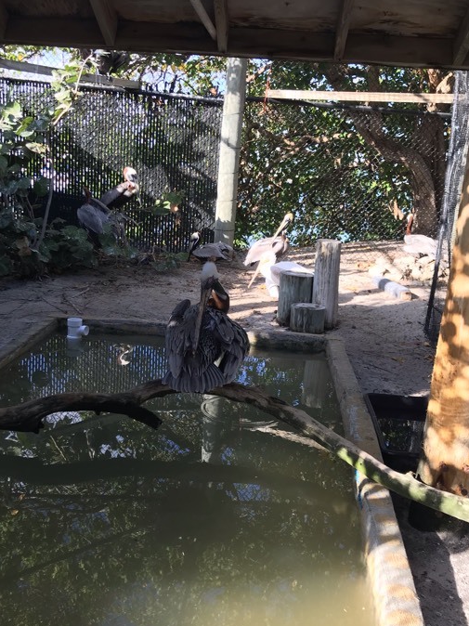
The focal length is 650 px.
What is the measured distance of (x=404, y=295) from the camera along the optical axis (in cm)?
761

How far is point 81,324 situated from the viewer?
5910 mm

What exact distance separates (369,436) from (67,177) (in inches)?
264

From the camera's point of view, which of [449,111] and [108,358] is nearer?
[108,358]

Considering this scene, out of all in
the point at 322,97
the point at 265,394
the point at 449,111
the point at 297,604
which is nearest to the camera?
the point at 297,604

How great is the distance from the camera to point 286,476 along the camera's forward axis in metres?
3.55

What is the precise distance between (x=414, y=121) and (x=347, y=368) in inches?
241

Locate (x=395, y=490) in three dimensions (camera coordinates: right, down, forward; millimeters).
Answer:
(732, 812, 2979)

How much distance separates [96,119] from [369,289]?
443cm

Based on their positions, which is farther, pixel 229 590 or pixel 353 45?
pixel 353 45

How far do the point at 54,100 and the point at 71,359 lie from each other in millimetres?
4741

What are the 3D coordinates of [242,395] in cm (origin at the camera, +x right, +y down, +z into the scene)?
(4, 45, 352)

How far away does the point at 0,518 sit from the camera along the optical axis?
2979 millimetres

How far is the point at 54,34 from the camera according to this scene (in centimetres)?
363

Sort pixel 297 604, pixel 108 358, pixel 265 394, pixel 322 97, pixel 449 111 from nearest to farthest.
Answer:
pixel 297 604
pixel 265 394
pixel 108 358
pixel 322 97
pixel 449 111

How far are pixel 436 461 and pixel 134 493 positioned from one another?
4.91ft

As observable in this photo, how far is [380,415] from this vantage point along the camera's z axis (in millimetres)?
4332

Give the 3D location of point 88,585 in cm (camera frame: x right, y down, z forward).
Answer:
(-58, 109, 256)

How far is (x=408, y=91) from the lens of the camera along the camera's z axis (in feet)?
34.4

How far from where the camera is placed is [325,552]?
2.88 meters

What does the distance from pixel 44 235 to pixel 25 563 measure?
5637mm

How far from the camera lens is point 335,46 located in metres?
3.63

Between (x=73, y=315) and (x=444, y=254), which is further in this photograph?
(x=444, y=254)
